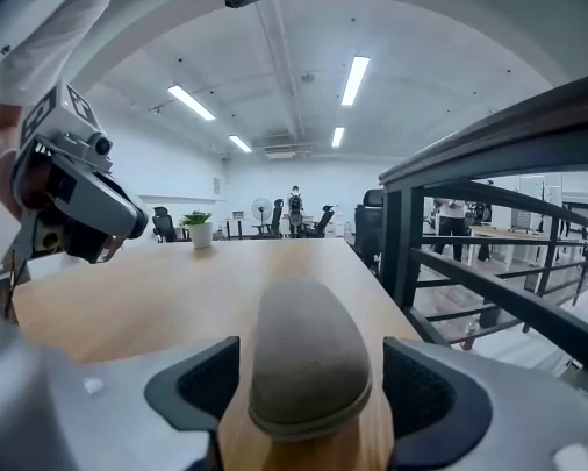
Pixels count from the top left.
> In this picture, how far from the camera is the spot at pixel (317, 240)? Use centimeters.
~75.8 cm
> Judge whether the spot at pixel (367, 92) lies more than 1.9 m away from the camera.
Yep
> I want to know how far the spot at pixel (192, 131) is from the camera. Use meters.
~4.006 m
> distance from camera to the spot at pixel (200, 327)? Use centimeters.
~19.1 cm
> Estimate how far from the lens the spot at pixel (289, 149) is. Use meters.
~5.508 m
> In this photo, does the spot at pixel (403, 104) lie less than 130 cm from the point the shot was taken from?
Nope
